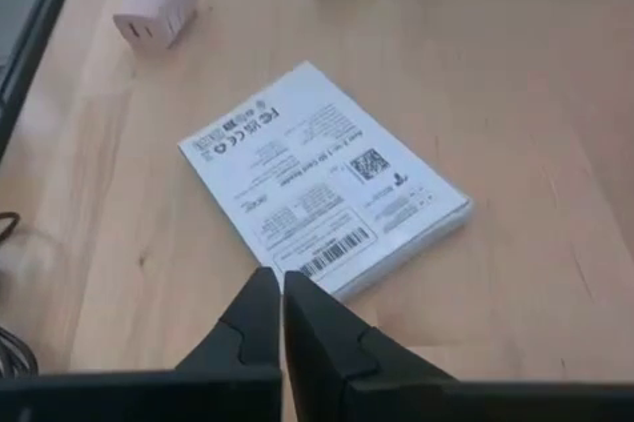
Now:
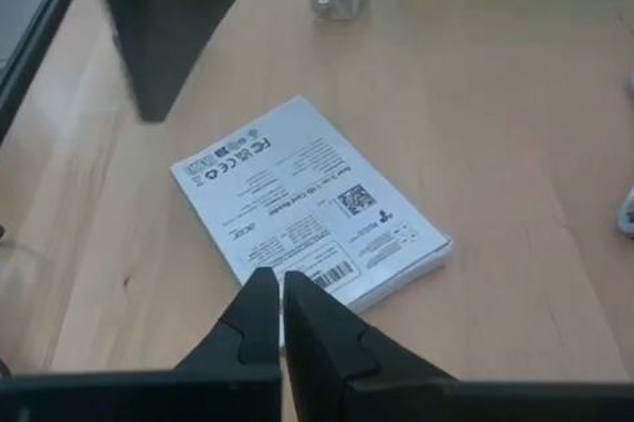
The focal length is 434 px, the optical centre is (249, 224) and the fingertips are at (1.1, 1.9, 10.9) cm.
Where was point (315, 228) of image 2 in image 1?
[328, 195]
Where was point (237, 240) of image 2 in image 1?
[250, 212]
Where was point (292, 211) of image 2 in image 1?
[304, 179]
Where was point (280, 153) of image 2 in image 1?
[289, 122]
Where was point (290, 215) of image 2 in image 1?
[302, 184]
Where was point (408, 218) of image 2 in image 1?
[424, 180]
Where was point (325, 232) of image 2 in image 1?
[338, 199]
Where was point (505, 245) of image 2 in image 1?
[528, 201]
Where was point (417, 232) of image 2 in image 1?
[434, 193]
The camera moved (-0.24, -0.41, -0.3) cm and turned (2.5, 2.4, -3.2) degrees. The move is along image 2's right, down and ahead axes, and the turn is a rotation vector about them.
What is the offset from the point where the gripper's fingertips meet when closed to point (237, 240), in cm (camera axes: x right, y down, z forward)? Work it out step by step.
Match in image 1: (250, 212)
Lens distortion: small, but there's too little parallax to triangulate reliably
Estimated depth ≈ 19.7 cm
Right of the camera = (x − centre x) × depth ÷ focal length = (237 − 249) × 19.7 ÷ 434 = -0.5 cm
Down from the camera = (y − centre y) × depth ÷ focal length = (240 − 224) × 19.7 ÷ 434 = 0.7 cm
Offset = (right, down, depth) − fingertips = (-0.5, 0.7, 19.7) − (1.1, 1.9, 10.9) = (-1.6, -1.2, 8.8) cm
Would closing now pinch that exact spot? no
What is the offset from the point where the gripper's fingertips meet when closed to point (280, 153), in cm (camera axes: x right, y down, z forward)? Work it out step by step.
Match in image 1: (289, 122)
Lens distortion: small
Corrected for the turn = (289, 122) rotated by (-2.5, -2.4, 3.2) degrees = (275, 144)
Disparity in y = 144 − 153 = -9 px, too small to triangulate
Estimated depth ≈ 22.0 cm
Right of the camera = (x − centre x) × depth ÷ focal length = (280 − 249) × 22.0 ÷ 434 = 1.6 cm
Down from the camera = (y − centre y) × depth ÷ focal length = (153 − 224) × 22.0 ÷ 434 = -3.6 cm
Offset = (right, down, depth) − fingertips = (1.6, -3.6, 22.0) − (1.1, 1.9, 10.9) = (0.5, -5.5, 11.1) cm
Would closing now pinch that exact spot? no
